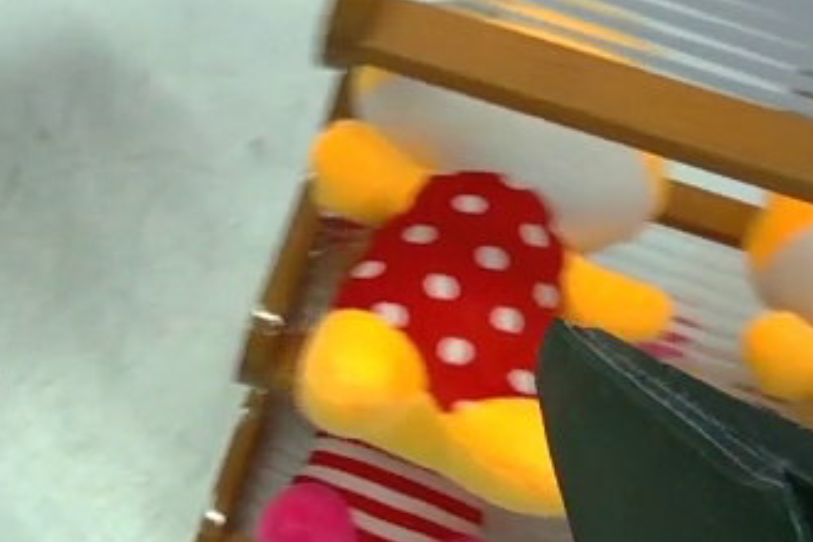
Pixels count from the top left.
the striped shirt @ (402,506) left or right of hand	Right
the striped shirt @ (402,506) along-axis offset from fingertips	3 inches
